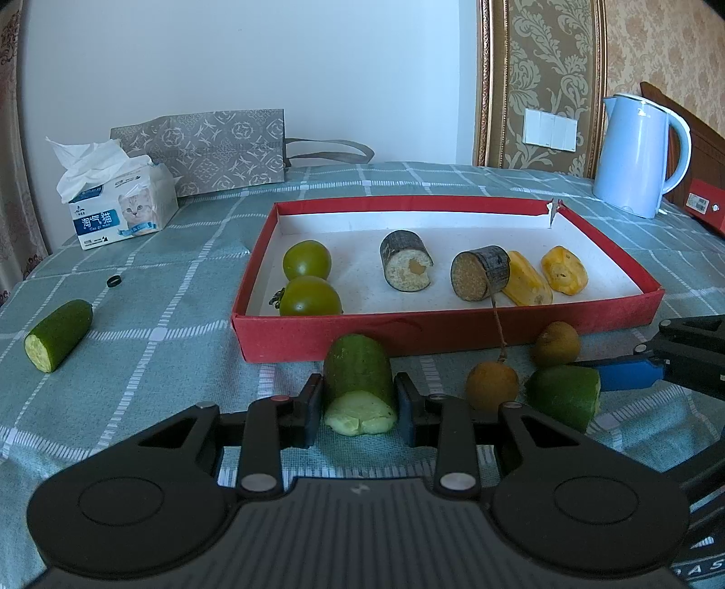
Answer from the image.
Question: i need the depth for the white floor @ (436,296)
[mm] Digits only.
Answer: 237

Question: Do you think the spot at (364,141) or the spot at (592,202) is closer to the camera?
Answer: spot at (592,202)

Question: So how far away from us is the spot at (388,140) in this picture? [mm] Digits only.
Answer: 737

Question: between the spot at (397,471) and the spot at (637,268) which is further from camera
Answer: spot at (637,268)

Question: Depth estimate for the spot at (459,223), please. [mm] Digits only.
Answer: 338

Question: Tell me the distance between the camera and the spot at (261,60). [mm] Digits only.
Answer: 594

